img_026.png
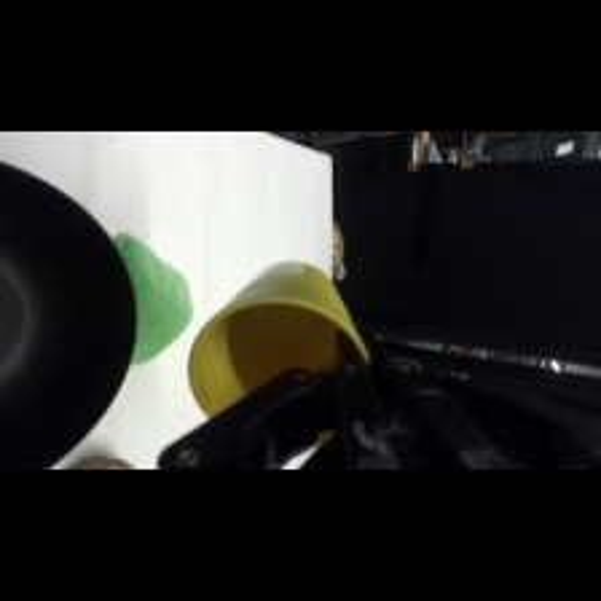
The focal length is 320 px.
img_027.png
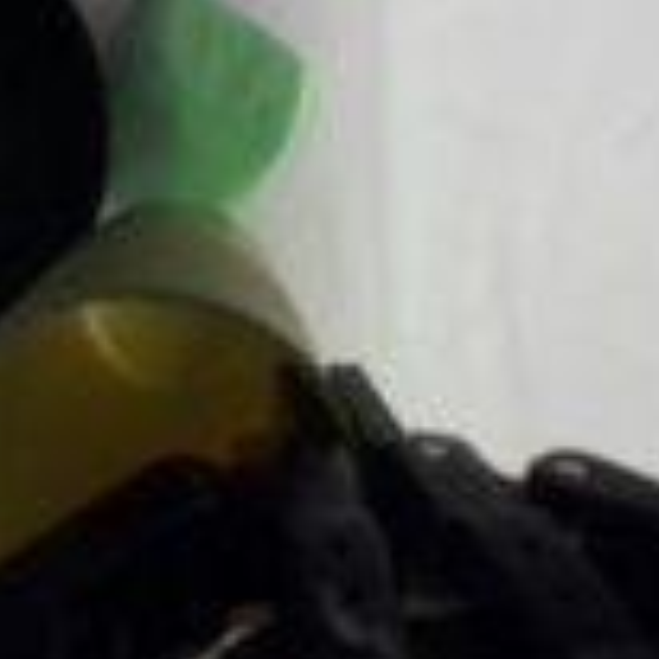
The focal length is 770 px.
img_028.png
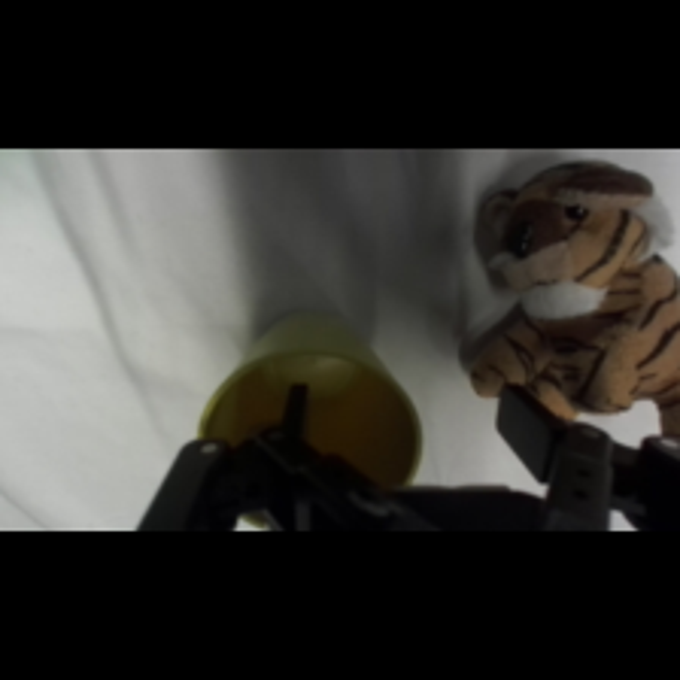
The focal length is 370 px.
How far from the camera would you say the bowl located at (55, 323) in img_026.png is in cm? 22.4 centimeters.
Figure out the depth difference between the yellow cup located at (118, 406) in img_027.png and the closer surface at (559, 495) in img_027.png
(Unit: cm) 7.6 centimeters.
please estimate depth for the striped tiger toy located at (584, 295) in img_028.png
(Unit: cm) 14.0 centimeters.
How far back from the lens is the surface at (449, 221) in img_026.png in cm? 105.7 centimeters.
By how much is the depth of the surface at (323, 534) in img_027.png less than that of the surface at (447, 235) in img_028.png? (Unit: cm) 8.8 centimeters.
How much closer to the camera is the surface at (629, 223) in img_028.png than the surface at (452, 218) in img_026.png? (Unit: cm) 92.1 centimeters.
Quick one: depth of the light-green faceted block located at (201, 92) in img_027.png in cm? 29.2 centimeters.
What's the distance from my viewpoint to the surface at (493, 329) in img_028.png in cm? 19.4 centimeters.
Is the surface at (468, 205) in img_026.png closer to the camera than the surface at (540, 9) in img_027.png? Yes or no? No.
